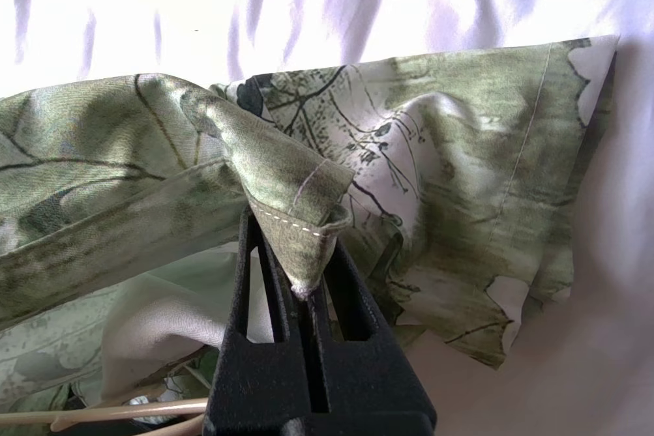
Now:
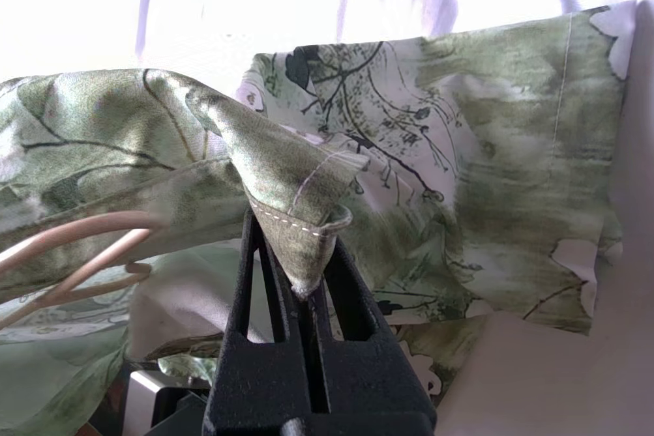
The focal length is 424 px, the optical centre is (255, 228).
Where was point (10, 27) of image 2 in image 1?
out of view
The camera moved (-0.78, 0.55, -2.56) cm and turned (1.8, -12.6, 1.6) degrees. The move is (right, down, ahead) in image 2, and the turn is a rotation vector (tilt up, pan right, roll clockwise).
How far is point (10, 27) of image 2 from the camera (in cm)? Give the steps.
Match in image 1: out of view, so can't triangulate
Depth ≈ 48.1 cm
